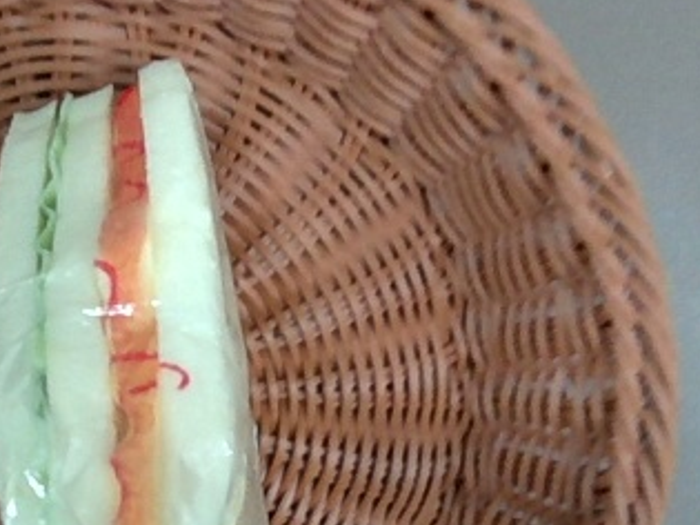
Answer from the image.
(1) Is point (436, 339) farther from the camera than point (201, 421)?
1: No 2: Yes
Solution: 2
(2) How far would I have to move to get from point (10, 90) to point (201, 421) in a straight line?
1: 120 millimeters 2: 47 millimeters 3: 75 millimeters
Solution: 1
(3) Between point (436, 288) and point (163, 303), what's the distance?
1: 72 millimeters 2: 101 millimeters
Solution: 2
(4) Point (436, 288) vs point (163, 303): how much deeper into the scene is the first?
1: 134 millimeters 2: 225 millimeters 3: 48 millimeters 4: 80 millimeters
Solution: 4
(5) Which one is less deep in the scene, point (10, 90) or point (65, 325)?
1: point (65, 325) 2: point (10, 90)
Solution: 1
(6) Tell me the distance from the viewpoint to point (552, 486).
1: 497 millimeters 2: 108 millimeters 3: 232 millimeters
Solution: 3
